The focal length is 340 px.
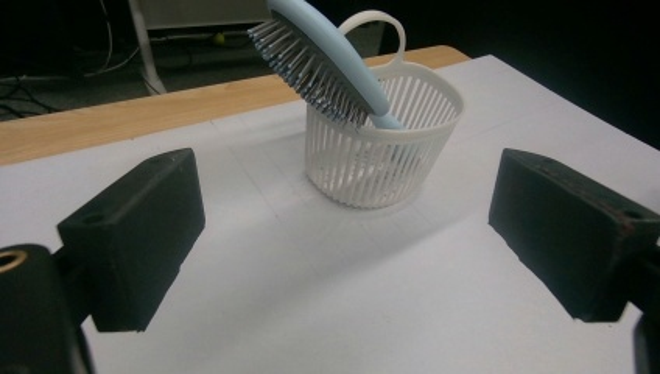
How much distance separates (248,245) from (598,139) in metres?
0.50

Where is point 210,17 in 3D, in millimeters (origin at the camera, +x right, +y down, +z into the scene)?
(-537, -768, 1526)

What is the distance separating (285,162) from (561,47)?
675 mm

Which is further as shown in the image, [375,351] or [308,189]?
[308,189]

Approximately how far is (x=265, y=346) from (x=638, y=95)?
29.84 inches

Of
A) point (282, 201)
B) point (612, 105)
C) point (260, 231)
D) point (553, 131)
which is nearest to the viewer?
point (260, 231)

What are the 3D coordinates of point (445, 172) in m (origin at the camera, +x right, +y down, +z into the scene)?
(0.129, -0.016, 0.370)

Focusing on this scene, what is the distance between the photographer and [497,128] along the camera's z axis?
0.45m

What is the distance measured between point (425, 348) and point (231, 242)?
0.533 ft

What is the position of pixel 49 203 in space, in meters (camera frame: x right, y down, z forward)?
(-0.220, 0.013, 0.263)

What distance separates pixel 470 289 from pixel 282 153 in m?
0.21

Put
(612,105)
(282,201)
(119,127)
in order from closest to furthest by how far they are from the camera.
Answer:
1. (282,201)
2. (119,127)
3. (612,105)

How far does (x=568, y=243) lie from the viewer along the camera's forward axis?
7.2 centimetres

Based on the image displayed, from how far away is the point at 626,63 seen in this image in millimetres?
606

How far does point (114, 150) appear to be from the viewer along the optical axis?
0.32m

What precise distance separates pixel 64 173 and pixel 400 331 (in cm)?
30.3

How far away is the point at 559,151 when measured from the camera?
43.3cm

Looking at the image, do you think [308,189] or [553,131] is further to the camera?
[553,131]

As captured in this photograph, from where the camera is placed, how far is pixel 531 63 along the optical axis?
743 millimetres

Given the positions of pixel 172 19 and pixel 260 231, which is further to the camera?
pixel 172 19

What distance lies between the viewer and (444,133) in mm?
270

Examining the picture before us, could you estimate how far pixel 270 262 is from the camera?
0.26 metres

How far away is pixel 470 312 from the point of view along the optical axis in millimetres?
255
